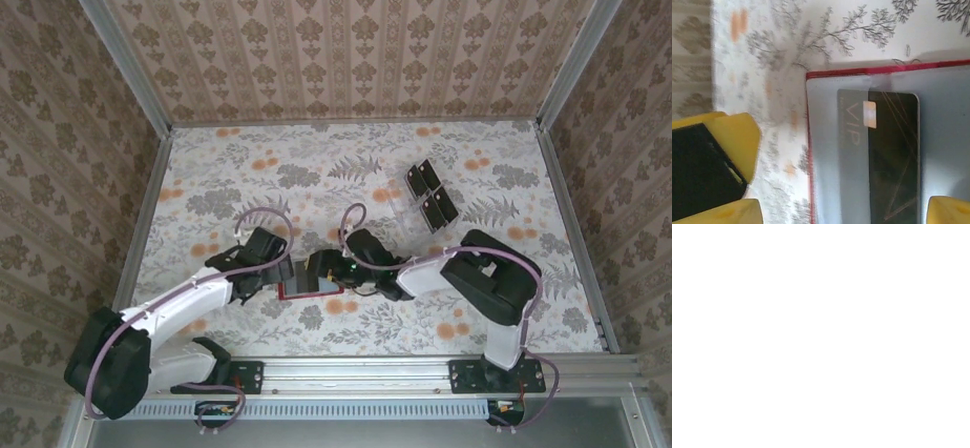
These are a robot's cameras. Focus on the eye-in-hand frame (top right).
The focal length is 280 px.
- I'm trying to tell which is farther from the camera, the pale sleeve at <832, 168> or the spot at <875, 99>.
= pale sleeve at <832, 168>
- Depth estimate for the spot at <881, 122>, please. [centimetres] A rough figure will do.
= 12
- How far back from the lens is the spot at <827, 6>? [centimetres] A rough figure will do.
= 17
- Straight-line distance, the pale sleeve at <832, 168> to the spot at <875, 99>? [centimetres] A rough figure will do.
= 6
- From the camera, how far is the spot at <837, 101>? [centimetres] A rough figure will do.
= 15
- How far is the spot at <856, 128> from where the picture was taken? [centimetres] A rough figure will do.
= 14
- Determine whether the spot at <831, 176> is located at a distance greater than 40 cm from the camera.
= No
